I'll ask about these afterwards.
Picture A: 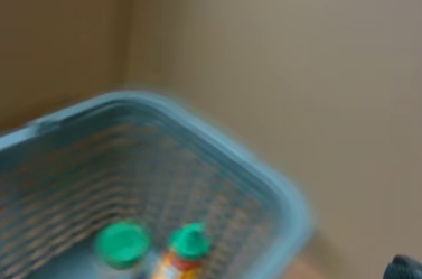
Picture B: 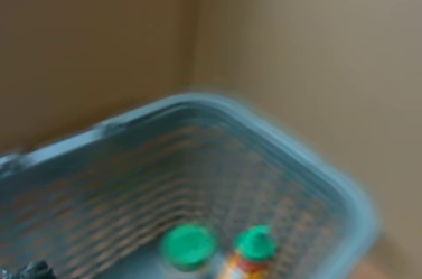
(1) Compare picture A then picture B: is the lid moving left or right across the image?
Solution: right
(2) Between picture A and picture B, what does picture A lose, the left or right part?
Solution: left
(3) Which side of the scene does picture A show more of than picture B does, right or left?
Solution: right
